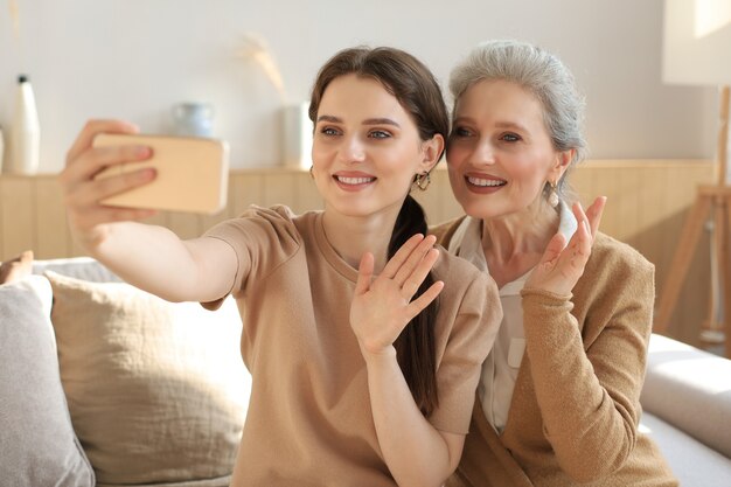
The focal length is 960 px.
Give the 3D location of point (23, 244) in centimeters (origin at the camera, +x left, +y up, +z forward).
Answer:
(106, 0, 298)

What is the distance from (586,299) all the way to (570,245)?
0.58 feet

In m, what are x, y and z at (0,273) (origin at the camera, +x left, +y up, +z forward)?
(0.80, -0.07, 2.10)

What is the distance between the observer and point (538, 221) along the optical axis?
1702 mm

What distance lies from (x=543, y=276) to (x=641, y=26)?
8.96 feet

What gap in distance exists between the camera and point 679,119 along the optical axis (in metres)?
4.00

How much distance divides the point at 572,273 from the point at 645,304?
259mm

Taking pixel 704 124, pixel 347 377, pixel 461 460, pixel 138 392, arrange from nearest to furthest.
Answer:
pixel 347 377 < pixel 461 460 < pixel 138 392 < pixel 704 124

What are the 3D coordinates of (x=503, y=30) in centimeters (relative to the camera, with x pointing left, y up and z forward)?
(-53, 81, 367)

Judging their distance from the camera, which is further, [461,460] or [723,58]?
[723,58]

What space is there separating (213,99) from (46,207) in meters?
0.70

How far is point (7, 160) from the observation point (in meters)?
3.06

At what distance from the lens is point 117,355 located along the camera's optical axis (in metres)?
2.02

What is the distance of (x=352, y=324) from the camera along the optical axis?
1.31 metres

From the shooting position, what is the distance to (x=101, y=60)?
3.16m

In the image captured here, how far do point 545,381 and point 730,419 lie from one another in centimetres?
84

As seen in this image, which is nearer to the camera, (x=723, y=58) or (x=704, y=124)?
(x=723, y=58)

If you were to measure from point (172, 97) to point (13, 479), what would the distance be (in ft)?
5.68

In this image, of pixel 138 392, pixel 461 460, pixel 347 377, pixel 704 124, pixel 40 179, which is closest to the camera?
pixel 347 377

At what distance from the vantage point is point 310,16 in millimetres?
3410

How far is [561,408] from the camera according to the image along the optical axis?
1.45 m

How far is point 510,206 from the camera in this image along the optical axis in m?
1.58

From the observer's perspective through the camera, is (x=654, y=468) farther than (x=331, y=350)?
Yes
